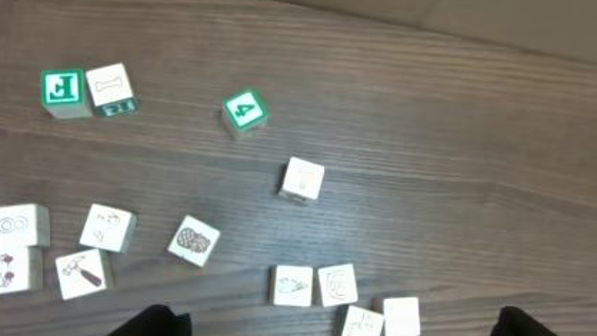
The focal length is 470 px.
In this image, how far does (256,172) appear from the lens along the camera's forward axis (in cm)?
41.5

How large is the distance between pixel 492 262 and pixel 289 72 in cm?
26.4

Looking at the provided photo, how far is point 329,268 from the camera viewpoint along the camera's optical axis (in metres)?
0.37

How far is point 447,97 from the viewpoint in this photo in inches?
18.26

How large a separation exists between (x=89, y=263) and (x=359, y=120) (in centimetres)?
25.8

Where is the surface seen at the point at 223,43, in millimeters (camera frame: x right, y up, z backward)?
(-70, 116, -440)

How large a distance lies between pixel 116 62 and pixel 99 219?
5.76 inches

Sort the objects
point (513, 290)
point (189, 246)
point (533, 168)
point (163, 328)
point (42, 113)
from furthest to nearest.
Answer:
point (533, 168) > point (513, 290) > point (42, 113) > point (189, 246) > point (163, 328)

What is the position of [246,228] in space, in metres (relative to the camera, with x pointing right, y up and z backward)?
(-0.044, -0.051, -0.402)

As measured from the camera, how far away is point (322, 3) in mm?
453

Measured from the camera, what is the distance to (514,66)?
0.49m

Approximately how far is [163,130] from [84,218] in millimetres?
95

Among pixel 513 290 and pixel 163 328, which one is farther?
pixel 513 290

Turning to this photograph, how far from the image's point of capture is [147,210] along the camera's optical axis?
15.47 inches

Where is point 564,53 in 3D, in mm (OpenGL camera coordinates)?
(291, 125, -488)

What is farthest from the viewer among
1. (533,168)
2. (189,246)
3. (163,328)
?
(533,168)

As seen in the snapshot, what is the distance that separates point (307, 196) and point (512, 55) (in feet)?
0.94

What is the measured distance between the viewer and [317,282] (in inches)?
14.73

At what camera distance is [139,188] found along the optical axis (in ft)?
1.30

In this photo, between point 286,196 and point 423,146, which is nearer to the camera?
point 286,196

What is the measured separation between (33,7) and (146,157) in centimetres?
16.9

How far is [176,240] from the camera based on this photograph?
36.1 centimetres

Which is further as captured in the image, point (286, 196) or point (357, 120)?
point (357, 120)
